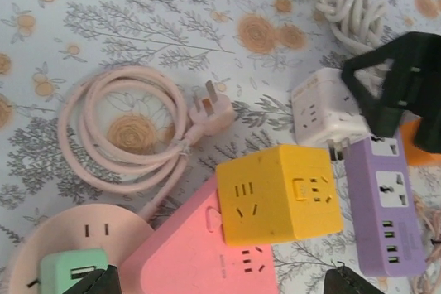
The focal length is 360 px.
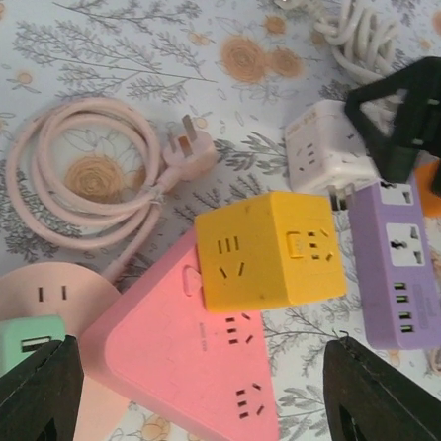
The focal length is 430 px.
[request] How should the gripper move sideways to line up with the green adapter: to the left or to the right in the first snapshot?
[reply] left
